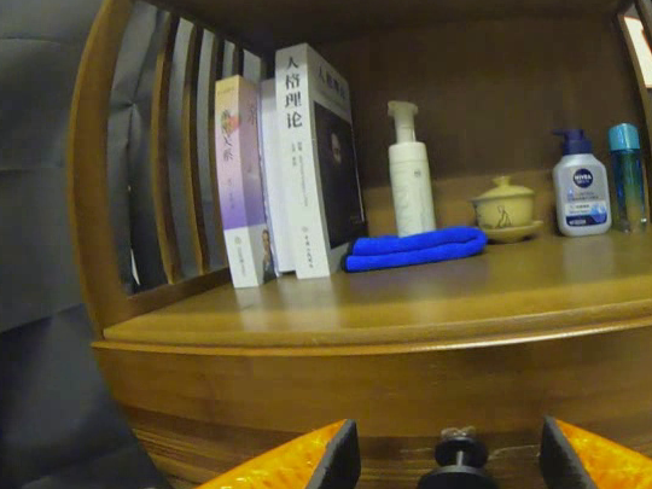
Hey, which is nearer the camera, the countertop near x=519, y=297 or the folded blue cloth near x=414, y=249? countertop
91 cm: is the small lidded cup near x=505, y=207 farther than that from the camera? No.
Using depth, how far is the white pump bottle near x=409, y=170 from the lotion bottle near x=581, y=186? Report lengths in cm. 19
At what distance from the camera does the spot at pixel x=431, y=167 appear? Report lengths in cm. 50
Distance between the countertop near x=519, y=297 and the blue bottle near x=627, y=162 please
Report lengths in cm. 30
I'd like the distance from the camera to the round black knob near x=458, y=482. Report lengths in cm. 13
